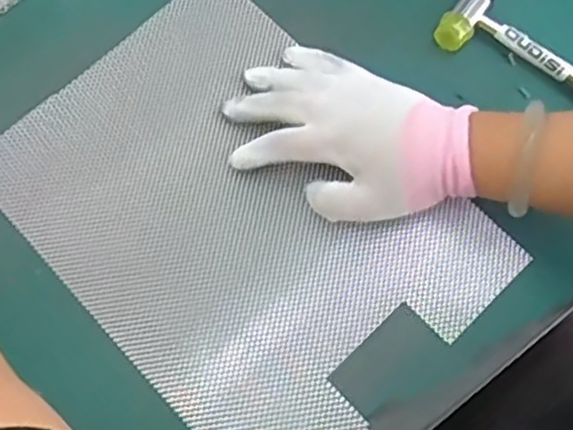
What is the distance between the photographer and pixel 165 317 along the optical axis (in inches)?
19.20

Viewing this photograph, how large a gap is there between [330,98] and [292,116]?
2.9cm

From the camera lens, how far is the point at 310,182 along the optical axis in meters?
0.49

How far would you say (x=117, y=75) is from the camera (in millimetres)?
534

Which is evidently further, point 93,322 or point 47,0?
point 47,0

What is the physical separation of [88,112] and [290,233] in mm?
181

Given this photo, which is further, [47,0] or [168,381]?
[47,0]

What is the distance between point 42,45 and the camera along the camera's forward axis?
547mm

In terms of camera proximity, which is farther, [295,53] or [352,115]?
[295,53]

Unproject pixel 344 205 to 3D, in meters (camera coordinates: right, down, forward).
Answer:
(0.040, -0.006, 0.484)

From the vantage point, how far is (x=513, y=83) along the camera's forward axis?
543 millimetres

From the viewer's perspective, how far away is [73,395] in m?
0.46

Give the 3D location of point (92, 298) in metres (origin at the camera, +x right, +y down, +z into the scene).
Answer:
(-0.136, 0.059, 0.486)

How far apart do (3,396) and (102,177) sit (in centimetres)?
24.0

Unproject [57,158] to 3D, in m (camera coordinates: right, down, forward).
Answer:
(-0.171, -0.042, 0.517)

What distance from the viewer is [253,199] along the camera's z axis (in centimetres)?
50.5

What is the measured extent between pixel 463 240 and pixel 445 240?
13 mm

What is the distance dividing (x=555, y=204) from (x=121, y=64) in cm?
32.9

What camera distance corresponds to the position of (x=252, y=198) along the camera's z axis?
505 millimetres

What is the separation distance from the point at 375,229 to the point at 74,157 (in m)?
0.23

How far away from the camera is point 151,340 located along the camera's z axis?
481mm
